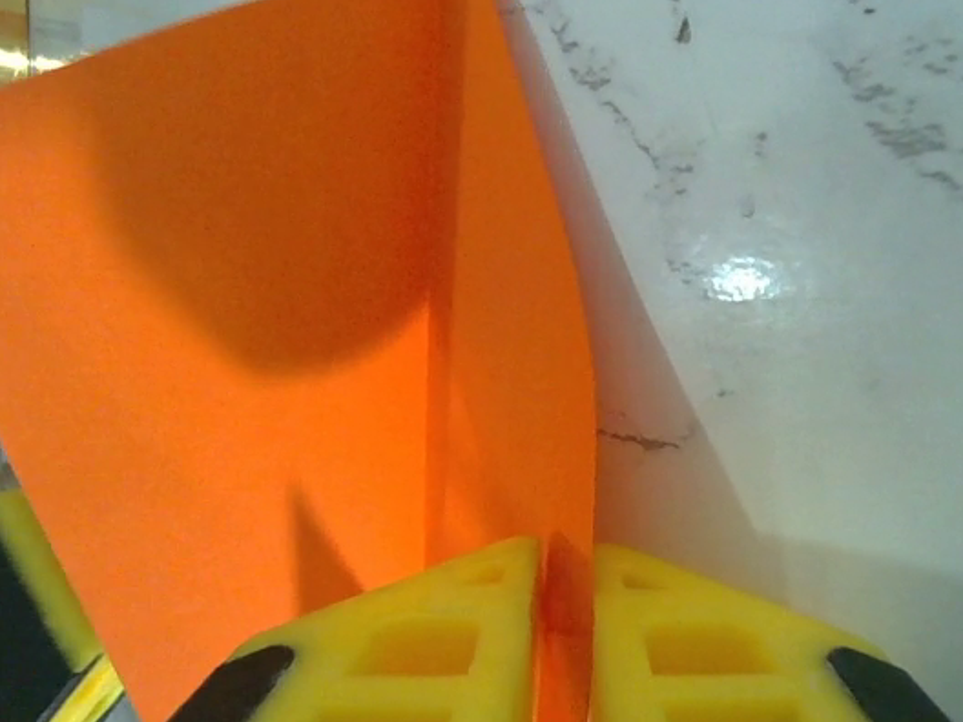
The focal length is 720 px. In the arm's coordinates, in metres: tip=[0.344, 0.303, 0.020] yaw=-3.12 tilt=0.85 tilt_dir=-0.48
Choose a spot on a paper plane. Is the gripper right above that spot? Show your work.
Paper plane: at (252, 278)
Going straight down, the gripper lands at: (565, 578)
Offset right in the picture ≈ -0.037 m
Offset up in the picture ≈ 0.039 m
Picture right, in the arm's axes = (cos(yaw), sin(yaw)) = (cos(-3.12), sin(-3.12)) = (-1.000, -0.022)
Picture up, in the arm's axes = (-sin(yaw), cos(yaw)) = (0.022, -1.000)
Move = offset right · picture right + offset up · picture up = -0.037 · (-1.000, -0.022) + 0.039 · (0.022, -1.000) = (0.038, -0.038) m
New position = tip + move = (0.344, 0.303) + (0.038, -0.038) = (0.382, 0.265) m
Distance to move = √(0.038² + (-0.038)²) = 0.054 m
Lined up (within 0.02 m)? 0.054 ≥ 0.02, so no
